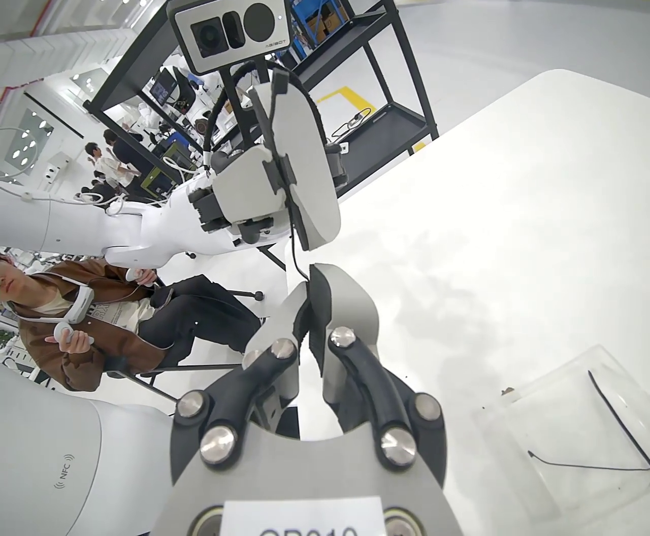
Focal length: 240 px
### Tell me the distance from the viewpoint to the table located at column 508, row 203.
12 in

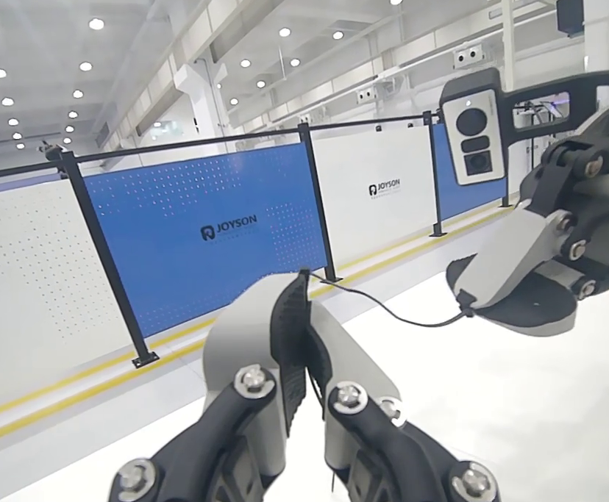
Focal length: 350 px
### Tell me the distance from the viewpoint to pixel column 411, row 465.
3 in

